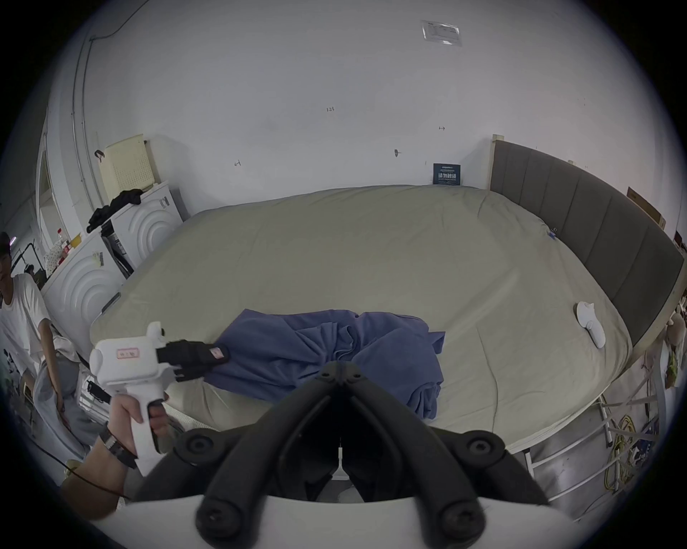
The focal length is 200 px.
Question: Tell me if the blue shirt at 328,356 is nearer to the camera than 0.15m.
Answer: No

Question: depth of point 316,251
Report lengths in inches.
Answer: Point 316,251 sits about 23.2in away.

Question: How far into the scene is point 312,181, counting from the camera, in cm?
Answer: 114.4cm, roughly.

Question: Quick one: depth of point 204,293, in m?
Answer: Its depth is about 0.504m.

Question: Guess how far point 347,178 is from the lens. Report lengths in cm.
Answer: Estimated at 111.7cm.

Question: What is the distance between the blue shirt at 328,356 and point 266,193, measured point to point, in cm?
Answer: Just about 122.1cm.

